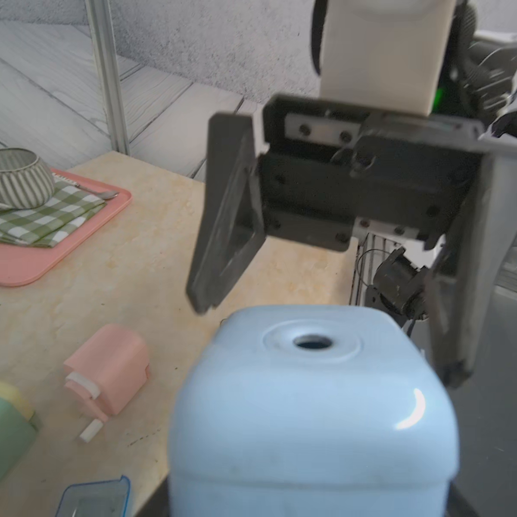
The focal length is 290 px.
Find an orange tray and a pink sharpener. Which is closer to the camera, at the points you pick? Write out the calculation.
Orange tray: at (4, 264), depth ~ 43.5 cm
Pink sharpener: at (107, 369), depth ~ 29.8 cm
Depths: 29.8 < 43.5
Answer: pink sharpener
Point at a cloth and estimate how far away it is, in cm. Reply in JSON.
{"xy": [38, 227], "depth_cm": 48.2}
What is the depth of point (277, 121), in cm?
13.9
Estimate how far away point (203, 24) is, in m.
0.600
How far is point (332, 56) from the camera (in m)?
0.121
